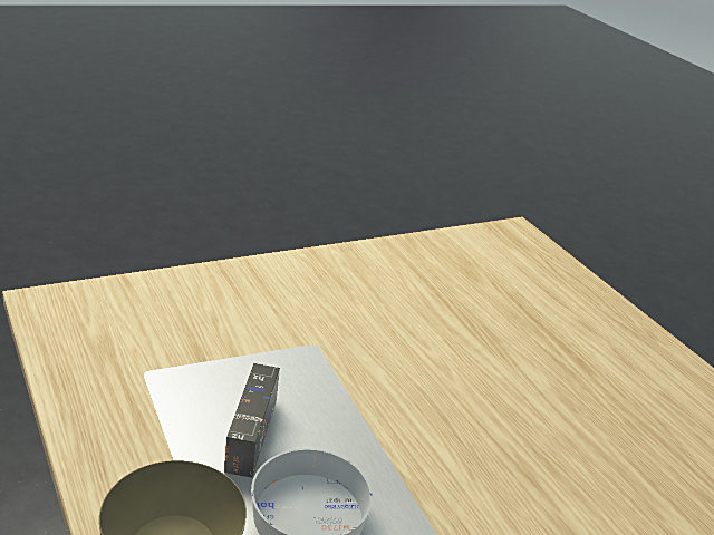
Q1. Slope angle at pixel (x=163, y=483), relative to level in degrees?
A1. 64

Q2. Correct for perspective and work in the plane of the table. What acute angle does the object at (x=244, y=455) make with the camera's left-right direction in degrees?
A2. 83

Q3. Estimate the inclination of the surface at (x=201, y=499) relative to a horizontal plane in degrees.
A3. 50

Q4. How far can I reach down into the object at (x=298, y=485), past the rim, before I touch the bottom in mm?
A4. 38

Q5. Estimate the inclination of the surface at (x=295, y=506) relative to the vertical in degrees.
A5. 90

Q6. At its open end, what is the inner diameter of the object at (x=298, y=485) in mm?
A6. 137

